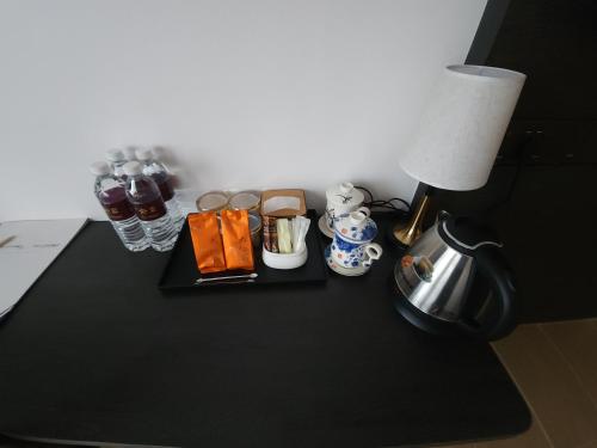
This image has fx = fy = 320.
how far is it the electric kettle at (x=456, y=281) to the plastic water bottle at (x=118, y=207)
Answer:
65.4 cm.
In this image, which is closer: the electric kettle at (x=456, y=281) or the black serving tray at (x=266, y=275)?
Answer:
The electric kettle.
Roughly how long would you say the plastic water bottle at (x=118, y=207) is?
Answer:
20.5 cm.
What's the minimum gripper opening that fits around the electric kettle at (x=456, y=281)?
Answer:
20.4 cm.
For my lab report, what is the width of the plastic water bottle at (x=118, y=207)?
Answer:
5.4 cm.
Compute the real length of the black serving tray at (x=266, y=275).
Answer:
33.7 cm.
